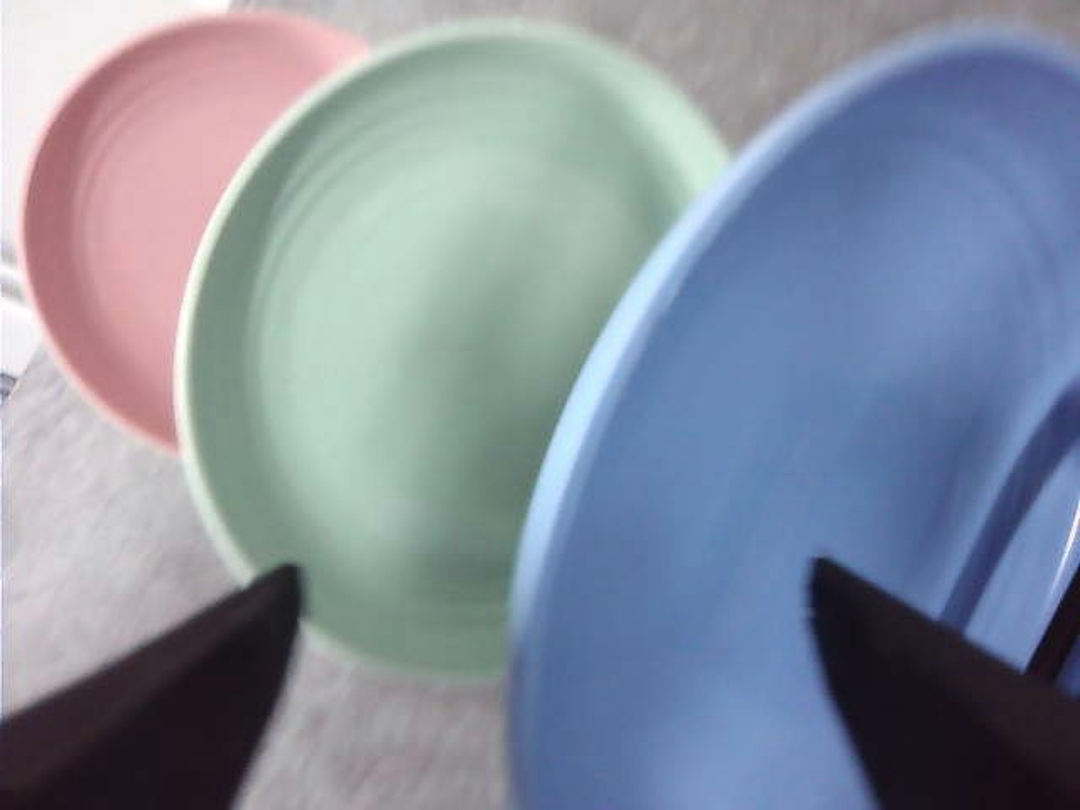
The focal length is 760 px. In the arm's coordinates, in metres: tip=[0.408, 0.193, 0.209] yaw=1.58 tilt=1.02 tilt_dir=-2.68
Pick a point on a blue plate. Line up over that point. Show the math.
Blue plate: pixel (810, 407)
Where the gripper would land: (576, 592)
Error right in the image ≈ 0.033 m
Error up in the image ≈ 0.041 m
Image right, in the arm's axes = (cos(yaw), sin(yaw)) = (cos(1.58), sin(1.58)) = (-0.009, 1.000)
Image up, in the arm's axes = (-sin(yaw), cos(yaw)) = (-1.000, -0.009)
Move = error right × image right + error up × image up = 0.033 × (-0.009, 1.000) + 0.041 × (-1.000, -0.009) = (-0.041, 0.033) m
Target = tip + move = (0.408, 0.193) + (-0.041, 0.033) = (0.367, 0.226) m
Distance to move = √((-0.041)² + 0.033²) = 0.053 m
Lined up to begin with (within 0.02 m)? 0.053 ≥ 0.02, so no
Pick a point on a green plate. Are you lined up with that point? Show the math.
Green plate: pixel (407, 373)
Where the gripper would land: (576, 592)
Error right in the image ≈ -0.083 m
Error up in the image ≈ 0.086 m
Image right, in the arm's axes = (cos(yaw), sin(yaw)) = (cos(1.58), sin(1.58)) = (-0.009, 1.000)
Image up, in the arm's axes = (-sin(yaw), cos(yaw)) = (-1.000, -0.009)
Move = error right × image right + error up × image up = -0.083 × (-0.009, 1.000) + 0.086 × (-1.000, -0.009) = (-0.085, -0.084) m
Target = tip + move = (0.408, 0.193) + (-0.085, -0.084) = (0.323, 0.109) m
Distance to move = √((-0.085)² + (-0.084)²) = 0.120 m
Lined up (within 0.02 m)? 0.120 ≥ 0.02, so no
